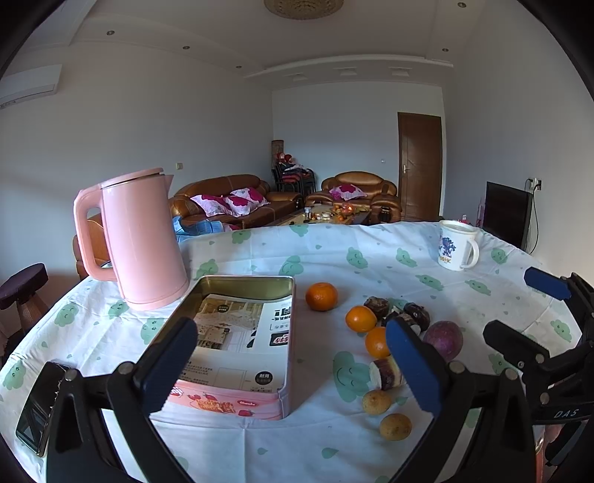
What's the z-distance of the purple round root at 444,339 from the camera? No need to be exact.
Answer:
0.19 metres.
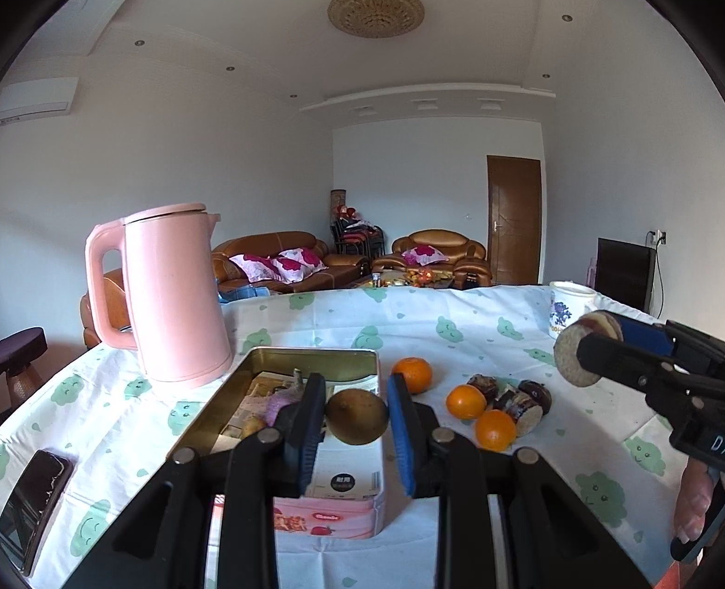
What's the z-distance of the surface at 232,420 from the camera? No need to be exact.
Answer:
0.24 metres.
